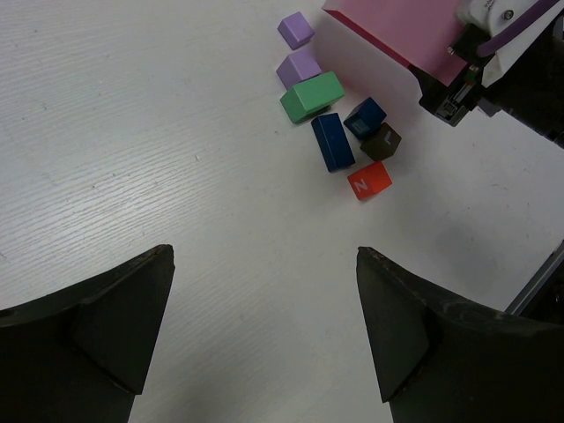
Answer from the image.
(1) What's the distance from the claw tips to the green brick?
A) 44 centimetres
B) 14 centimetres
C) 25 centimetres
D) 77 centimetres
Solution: C) 25 centimetres
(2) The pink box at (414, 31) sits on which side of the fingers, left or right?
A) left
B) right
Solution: B) right
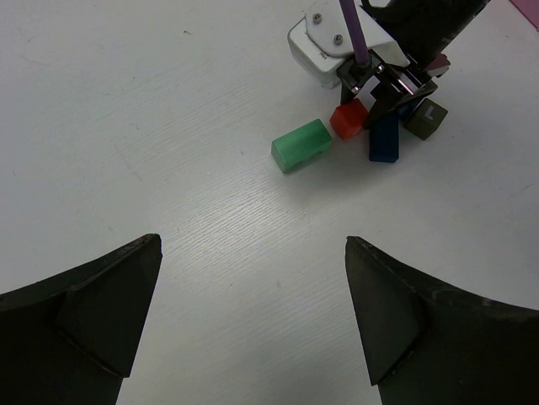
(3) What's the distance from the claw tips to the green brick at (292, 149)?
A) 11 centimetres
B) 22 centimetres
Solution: B) 22 centimetres
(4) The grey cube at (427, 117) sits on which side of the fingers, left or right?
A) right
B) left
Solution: A) right
